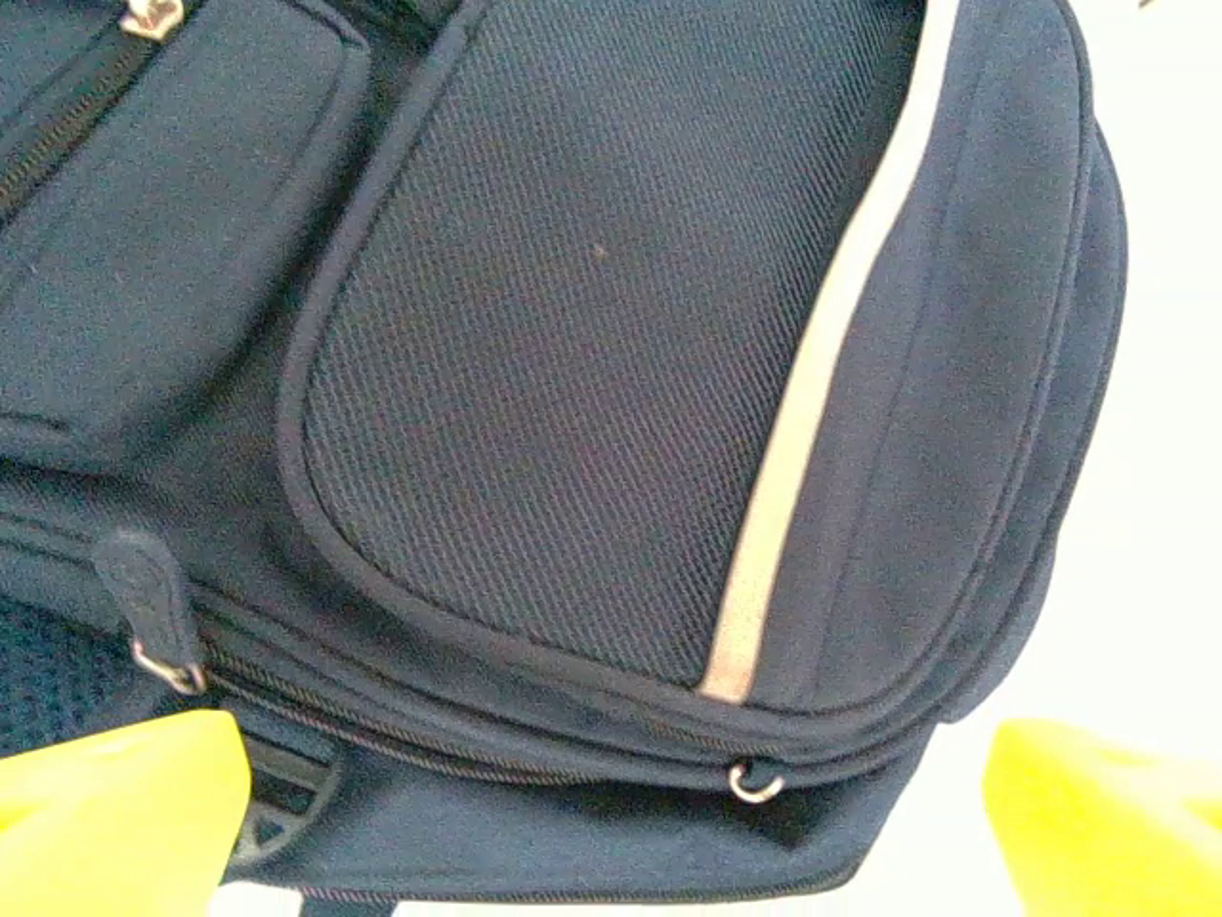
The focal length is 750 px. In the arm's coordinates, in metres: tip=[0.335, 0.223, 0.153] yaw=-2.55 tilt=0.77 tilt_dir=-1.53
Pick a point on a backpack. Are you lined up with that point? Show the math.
Backpack: pixel (548, 405)
Going straight down, the gripper lands at: (489, 690)
Offset right in the picture: about 0.008 m
Offset up in the picture: about 0.055 m
Picture right, in the arm's axes = (cos(yaw), sin(yaw)) = (cos(-2.55), sin(-2.55)) = (-0.830, -0.558)
Picture up, in the arm's axes = (-sin(yaw), cos(yaw)) = (0.558, -0.830)
Move = offset right * picture right + offset up * picture up = 0.008 * (-0.830, -0.558) + 0.055 * (0.558, -0.830) = (0.024, -0.050) m
Goal = tip + move = (0.335, 0.223) + (0.024, -0.050) = (0.359, 0.173) m
Length of the move = sqrt(0.024^2 + (-0.050)^2) = 0.055 m
Lined up (within 0.02 m)? 0.055 >= 0.02, so no
